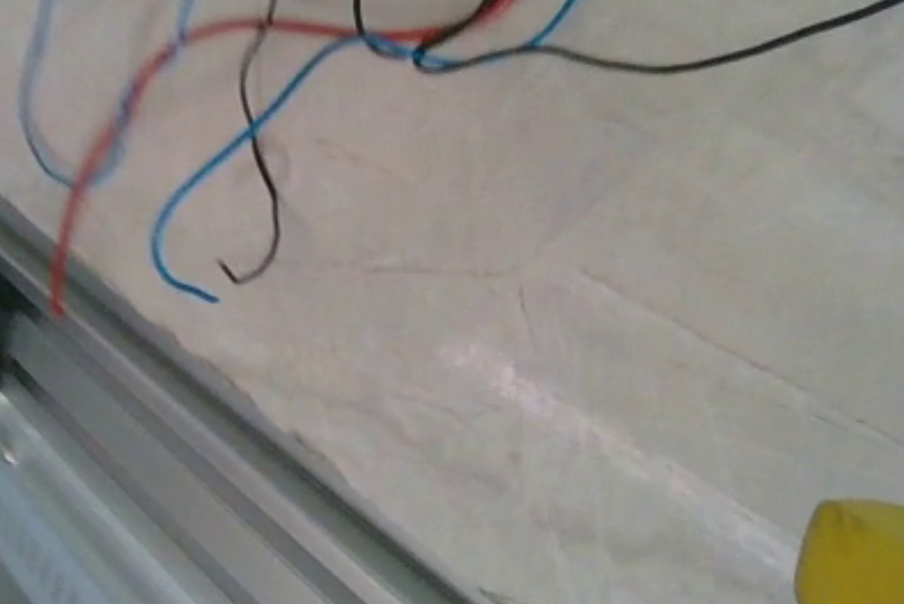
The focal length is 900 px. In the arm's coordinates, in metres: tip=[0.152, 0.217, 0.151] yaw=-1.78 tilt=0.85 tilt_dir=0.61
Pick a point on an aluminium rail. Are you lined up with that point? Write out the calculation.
Aluminium rail: pixel (205, 442)
Spot straight below the gripper: (750, 406)
Gap right in the image ≈ -0.184 m
Gap up in the image ≈ -0.027 m
Image right, in the arm's axes = (cos(yaw), sin(yaw)) = (cos(-1.78), sin(-1.78)) = (-0.208, -0.978)
Image up, in the arm's axes = (-sin(yaw), cos(yaw)) = (0.978, -0.208)
Move = gap right * image right + gap up * image up = -0.184 * (-0.208, -0.978) + (-0.027) * (0.978, -0.208) = (0.012, 0.186) m
Target = tip + move = (0.152, 0.217) + (0.012, 0.186) = (0.164, 0.403) m
Length of the move = sqrt(0.012^2 + 0.186^2) = 0.186 m
Lined up (within 0.02 m)? 0.186 >= 0.02, so no
